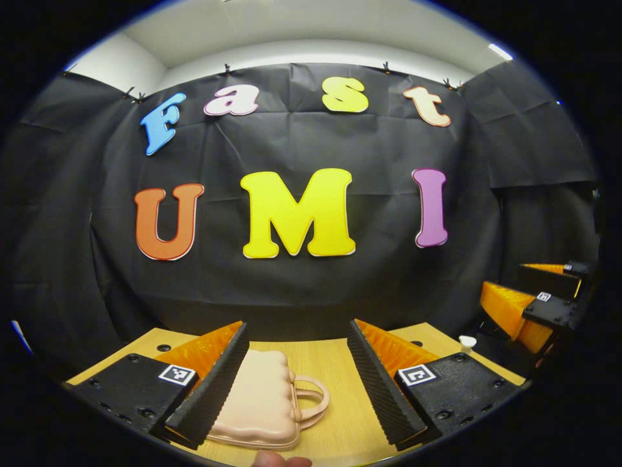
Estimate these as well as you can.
1. Range to the point at [273, 283] (meters)?
0.567m.
2. Find a wooden table. Give the pixel, then the depth in meters. (Use n/a if it's out of view.)
[338, 383], 0.415m
3. Compute the depth of the point at [335, 208] in camera coordinates. [meters]
That's 0.584m.
